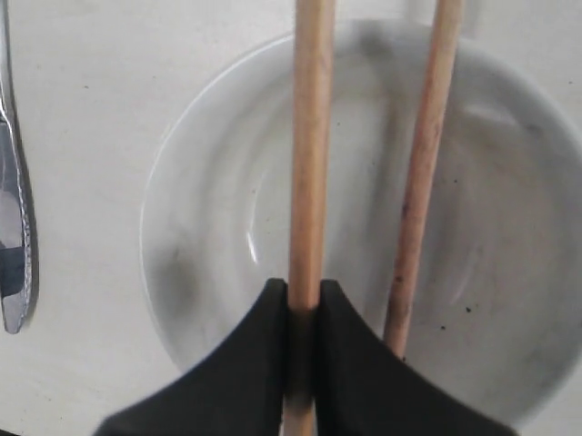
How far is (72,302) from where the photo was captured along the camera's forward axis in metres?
0.210

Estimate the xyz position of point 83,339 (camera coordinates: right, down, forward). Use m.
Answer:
(-0.098, 0.066, 0.213)

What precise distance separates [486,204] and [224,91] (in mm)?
90

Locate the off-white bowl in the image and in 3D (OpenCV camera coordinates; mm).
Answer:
(217, 227), at (-27, 10, 170)

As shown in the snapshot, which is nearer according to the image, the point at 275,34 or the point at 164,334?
the point at 164,334

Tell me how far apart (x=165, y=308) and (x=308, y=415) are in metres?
0.066

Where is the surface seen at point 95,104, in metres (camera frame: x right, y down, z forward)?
(-0.081, -0.040, 0.188)

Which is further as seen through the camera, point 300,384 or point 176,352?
point 176,352

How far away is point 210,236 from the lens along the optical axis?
167 mm

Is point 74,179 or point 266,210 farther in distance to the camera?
point 74,179

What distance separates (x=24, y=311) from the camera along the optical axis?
21.2cm

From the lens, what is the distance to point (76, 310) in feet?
0.691

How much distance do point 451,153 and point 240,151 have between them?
7.3 cm

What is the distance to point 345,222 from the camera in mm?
170

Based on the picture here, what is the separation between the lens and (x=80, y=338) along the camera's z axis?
21.3 centimetres

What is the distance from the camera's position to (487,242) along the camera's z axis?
145 mm

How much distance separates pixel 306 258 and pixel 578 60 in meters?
0.121

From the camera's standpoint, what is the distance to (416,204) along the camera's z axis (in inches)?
6.18
